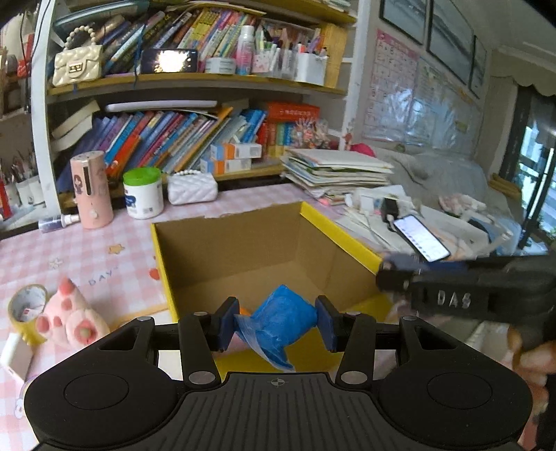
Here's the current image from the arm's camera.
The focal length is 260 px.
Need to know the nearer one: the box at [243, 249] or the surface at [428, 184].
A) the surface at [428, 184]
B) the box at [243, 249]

B)

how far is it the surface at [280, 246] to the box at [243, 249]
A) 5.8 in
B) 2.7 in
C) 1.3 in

B)

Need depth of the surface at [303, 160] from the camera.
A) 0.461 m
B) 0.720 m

B)

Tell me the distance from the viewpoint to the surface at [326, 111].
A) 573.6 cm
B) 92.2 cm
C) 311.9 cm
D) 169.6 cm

B)

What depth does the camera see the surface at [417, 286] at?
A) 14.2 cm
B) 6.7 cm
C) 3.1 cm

A)

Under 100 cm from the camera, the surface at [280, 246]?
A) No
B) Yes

B)

